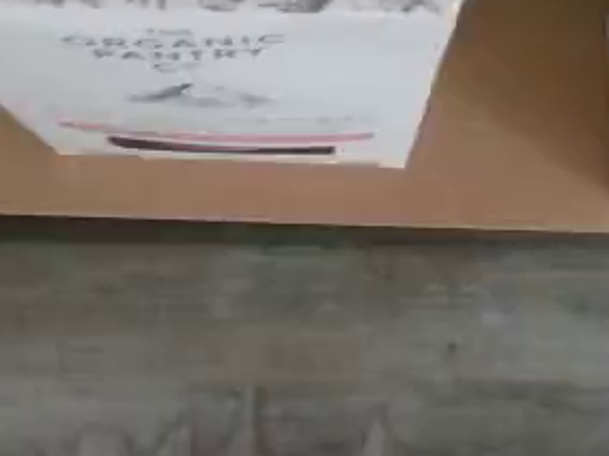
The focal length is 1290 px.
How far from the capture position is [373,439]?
502 millimetres

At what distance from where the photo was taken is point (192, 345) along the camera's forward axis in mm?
509

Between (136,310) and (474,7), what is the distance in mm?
176

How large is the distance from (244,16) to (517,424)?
0.919 feet

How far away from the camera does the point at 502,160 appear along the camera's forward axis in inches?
17.53

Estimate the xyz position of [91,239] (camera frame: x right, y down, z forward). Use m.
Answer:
(-0.085, 0.005, 0.517)

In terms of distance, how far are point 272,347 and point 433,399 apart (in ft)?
0.219

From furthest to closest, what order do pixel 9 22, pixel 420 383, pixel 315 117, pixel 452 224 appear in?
pixel 420 383 > pixel 452 224 > pixel 315 117 > pixel 9 22

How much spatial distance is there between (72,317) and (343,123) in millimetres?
190

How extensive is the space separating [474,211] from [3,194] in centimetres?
16.2

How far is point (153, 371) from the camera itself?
508 millimetres

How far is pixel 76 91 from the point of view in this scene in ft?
1.095

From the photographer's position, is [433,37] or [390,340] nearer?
[433,37]

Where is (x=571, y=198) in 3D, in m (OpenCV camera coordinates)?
(0.091, -0.010, 0.443)

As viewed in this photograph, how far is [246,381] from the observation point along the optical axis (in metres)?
0.507

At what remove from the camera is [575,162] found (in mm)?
444

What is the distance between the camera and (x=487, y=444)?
501 mm

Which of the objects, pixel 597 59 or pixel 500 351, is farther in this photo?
pixel 500 351

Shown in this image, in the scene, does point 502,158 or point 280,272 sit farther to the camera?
point 280,272

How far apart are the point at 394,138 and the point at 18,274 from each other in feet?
0.627

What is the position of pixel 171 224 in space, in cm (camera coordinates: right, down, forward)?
(-5.3, -0.1, 51.7)

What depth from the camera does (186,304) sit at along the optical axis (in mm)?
512

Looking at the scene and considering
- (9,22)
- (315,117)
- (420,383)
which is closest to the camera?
(9,22)
